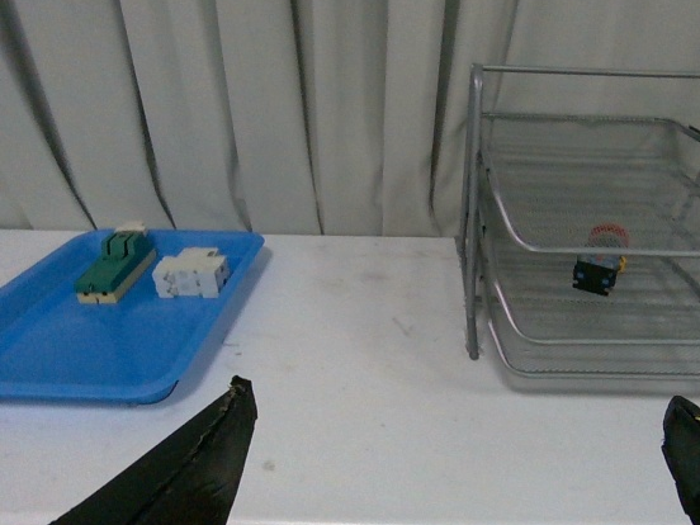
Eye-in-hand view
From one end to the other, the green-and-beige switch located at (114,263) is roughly 12.0 centimetres.
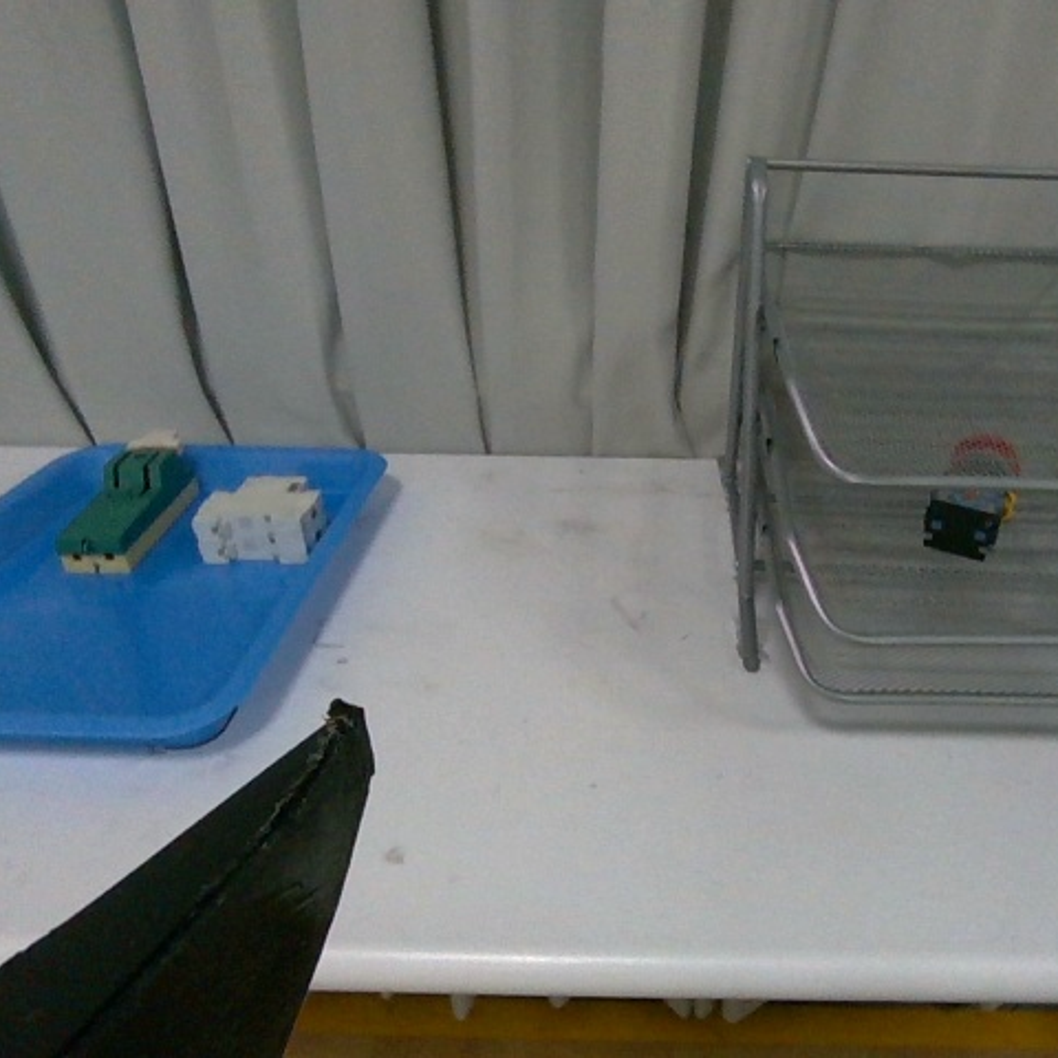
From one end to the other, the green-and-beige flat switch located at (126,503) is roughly 11.8 centimetres.
